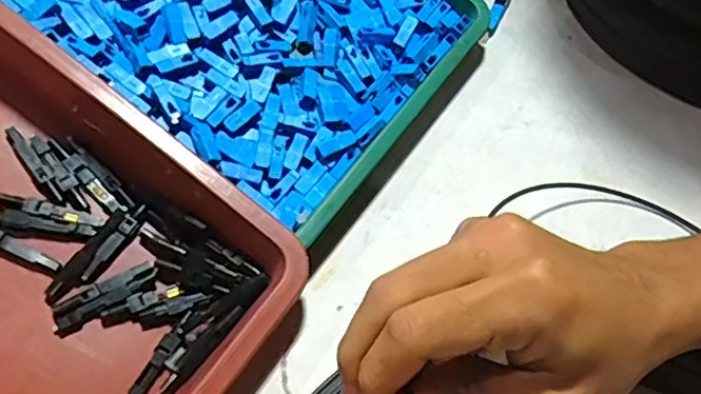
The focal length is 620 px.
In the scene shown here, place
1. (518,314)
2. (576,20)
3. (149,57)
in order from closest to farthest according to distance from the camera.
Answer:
(518,314), (149,57), (576,20)

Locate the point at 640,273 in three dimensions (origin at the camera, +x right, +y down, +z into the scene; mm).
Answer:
(115, 30, 234)

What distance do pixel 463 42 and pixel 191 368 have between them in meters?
0.271

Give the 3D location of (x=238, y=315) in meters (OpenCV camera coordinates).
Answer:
(-0.058, 0.064, 0.336)

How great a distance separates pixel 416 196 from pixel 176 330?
0.160m

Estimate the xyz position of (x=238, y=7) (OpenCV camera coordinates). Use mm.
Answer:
(-71, -122, 414)

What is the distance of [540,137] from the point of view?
0.406m

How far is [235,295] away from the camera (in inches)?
13.50

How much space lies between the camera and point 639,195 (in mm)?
367

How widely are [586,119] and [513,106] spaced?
0.162ft

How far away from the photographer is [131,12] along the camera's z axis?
39.3 centimetres

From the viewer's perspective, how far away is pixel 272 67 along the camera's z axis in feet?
1.317

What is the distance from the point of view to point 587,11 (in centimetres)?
42.8

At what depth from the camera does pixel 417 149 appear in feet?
1.345

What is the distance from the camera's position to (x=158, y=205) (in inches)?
14.04

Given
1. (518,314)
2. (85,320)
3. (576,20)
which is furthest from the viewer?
(576,20)

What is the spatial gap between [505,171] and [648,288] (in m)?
0.176

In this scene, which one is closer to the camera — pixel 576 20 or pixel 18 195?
pixel 18 195

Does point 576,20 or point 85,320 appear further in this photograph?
point 576,20

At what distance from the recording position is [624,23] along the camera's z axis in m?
0.400

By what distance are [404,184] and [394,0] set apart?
13.8 cm

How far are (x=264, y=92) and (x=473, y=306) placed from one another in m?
0.241

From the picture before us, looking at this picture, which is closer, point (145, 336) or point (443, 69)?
point (145, 336)
